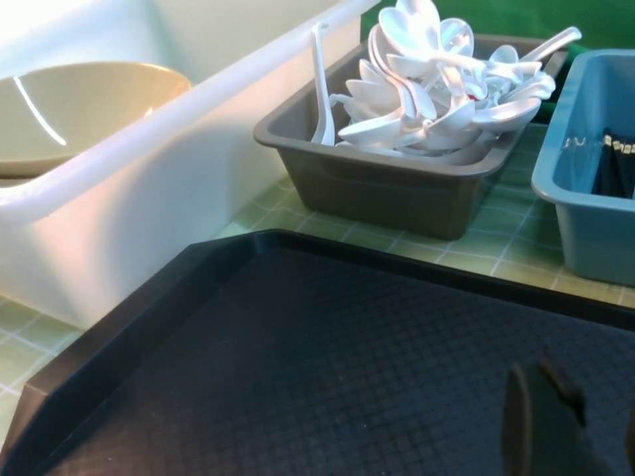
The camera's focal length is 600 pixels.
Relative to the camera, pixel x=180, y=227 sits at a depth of 0.55 metres.
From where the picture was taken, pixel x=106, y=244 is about 0.47 metres away.
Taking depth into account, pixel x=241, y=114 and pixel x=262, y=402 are 0.28 metres apart.
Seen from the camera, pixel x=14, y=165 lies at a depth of 0.48 metres.
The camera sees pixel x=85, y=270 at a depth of 0.47 metres.
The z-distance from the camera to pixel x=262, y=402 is 0.41 metres.
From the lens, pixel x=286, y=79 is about 0.61 metres away.
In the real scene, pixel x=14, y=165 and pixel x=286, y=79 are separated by 0.26 metres, point to point.
